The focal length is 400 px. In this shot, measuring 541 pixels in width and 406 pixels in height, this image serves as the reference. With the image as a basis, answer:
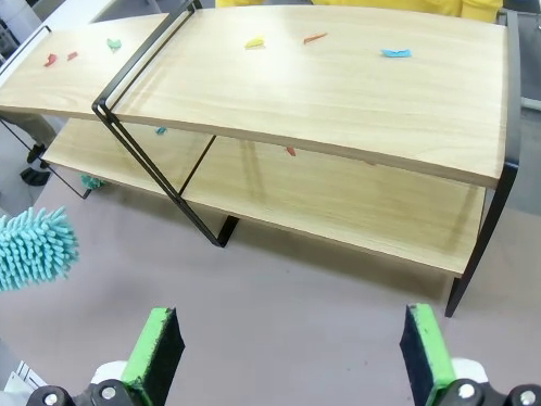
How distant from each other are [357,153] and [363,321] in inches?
13.34

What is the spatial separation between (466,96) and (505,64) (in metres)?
0.061

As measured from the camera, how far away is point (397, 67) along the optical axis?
325 millimetres

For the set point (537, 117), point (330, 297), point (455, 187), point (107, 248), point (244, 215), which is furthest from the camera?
point (537, 117)

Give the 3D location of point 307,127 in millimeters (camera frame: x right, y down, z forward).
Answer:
(31, -62, 319)

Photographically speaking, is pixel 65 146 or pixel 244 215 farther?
pixel 65 146

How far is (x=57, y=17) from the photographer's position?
5.498 feet

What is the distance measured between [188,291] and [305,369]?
0.275 metres

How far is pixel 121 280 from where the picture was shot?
0.795m

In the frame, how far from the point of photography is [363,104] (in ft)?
1.025

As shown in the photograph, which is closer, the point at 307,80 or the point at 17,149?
the point at 307,80

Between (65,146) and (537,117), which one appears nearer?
(65,146)

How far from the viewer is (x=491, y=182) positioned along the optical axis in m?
0.251

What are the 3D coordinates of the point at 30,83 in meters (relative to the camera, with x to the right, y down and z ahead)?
(-0.391, -0.200, 0.548)

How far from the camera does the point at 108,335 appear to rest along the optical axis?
72.3cm

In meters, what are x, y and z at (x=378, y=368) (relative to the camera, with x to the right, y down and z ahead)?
(0.151, 0.229, 0.505)

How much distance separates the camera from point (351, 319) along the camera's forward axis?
56.3 cm

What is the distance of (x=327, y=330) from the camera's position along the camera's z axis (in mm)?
567

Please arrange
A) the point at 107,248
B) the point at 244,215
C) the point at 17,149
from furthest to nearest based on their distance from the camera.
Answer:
the point at 17,149 → the point at 107,248 → the point at 244,215

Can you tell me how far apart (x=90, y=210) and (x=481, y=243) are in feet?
3.079

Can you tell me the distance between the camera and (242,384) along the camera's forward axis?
566mm

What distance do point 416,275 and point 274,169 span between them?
263 mm

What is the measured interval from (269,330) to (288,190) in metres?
0.231
